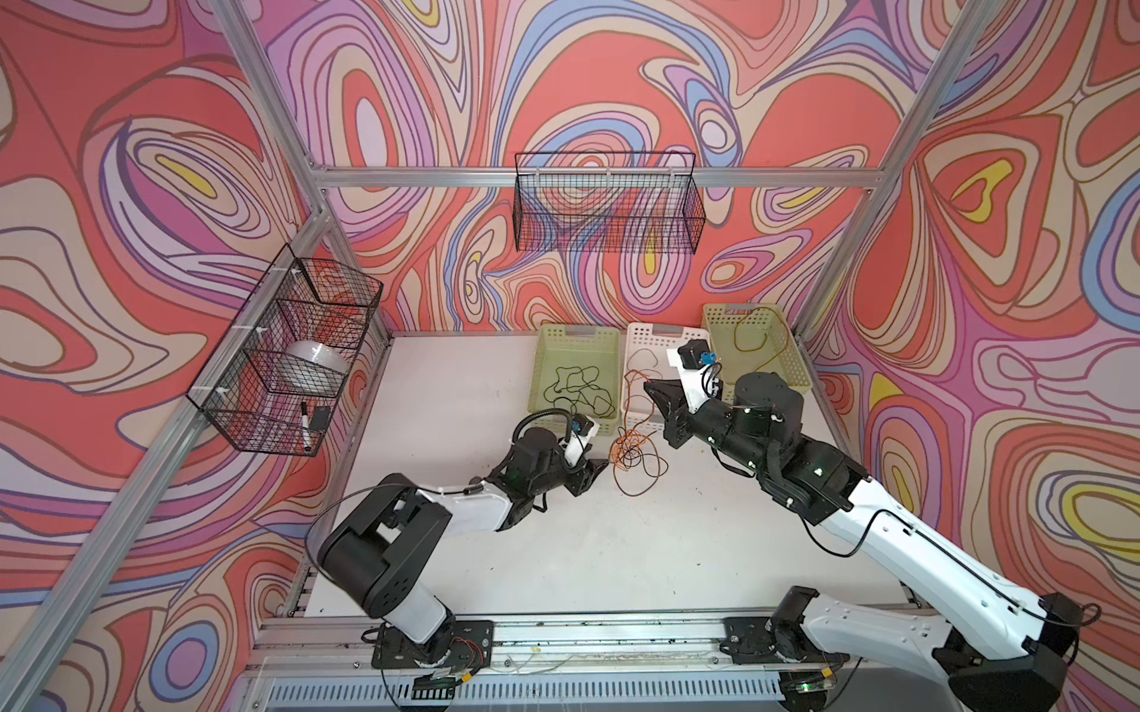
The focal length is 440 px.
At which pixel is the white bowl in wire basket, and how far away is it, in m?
(308, 363), 0.708 m
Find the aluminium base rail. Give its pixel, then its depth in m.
(282, 646), 0.748 m
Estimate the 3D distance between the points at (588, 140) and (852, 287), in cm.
72.6
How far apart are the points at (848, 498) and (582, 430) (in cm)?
41.6
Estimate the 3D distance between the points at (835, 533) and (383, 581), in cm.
48.3
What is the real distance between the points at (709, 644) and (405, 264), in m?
1.058
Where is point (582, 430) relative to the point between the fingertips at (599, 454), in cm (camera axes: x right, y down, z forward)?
-3.8, -6.4, -11.6
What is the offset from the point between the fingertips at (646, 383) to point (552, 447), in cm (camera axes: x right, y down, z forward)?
-14.6, 10.6, 4.8
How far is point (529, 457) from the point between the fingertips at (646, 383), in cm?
21.8
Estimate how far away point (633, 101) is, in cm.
84.9
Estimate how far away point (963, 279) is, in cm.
75.4
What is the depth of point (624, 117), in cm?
87.3
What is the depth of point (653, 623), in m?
0.778
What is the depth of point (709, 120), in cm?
87.7
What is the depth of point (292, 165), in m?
0.872
